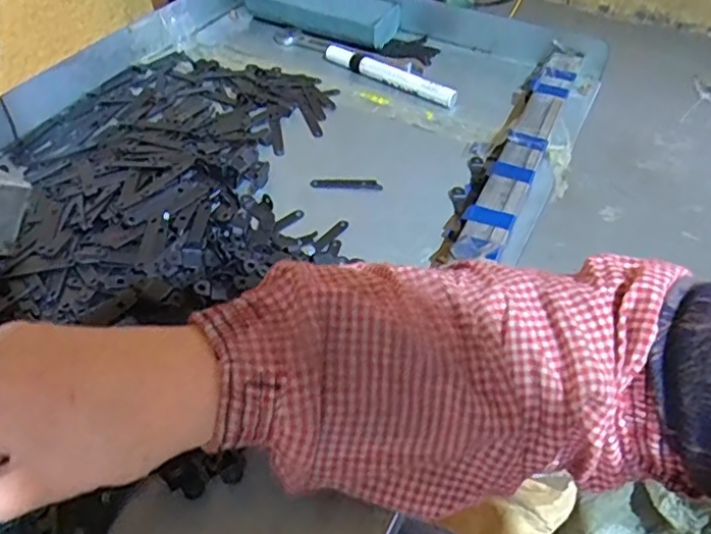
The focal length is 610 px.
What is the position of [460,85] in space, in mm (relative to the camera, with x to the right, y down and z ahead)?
(99, -170, 573)

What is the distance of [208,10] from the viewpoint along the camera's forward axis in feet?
2.110

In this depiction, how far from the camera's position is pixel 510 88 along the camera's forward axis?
574 mm

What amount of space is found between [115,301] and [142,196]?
100 millimetres

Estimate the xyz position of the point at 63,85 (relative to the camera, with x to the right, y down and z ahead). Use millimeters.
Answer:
(-247, -154, 517)

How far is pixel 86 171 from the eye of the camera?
454 mm

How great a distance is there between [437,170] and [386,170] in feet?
0.141

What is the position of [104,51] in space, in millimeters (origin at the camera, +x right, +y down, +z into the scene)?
(-224, -192, 546)

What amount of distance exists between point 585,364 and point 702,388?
0.161 feet

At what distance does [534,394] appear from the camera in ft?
0.938

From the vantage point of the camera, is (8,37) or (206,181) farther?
(8,37)

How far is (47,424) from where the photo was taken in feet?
0.722

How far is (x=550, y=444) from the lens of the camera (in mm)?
282

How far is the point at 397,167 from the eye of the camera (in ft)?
1.587

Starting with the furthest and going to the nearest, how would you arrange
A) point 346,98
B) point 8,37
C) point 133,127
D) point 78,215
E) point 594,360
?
1. point 8,37
2. point 346,98
3. point 133,127
4. point 78,215
5. point 594,360

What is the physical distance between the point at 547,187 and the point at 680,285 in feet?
0.603

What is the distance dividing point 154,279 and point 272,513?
0.157m

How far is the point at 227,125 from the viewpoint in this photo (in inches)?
20.14

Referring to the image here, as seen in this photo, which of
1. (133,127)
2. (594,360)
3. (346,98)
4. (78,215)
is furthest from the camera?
(346,98)

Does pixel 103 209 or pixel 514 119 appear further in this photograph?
pixel 514 119

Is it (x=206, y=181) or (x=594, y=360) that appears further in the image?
(x=206, y=181)

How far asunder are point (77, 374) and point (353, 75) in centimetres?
43.7

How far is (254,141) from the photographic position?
1.622 ft
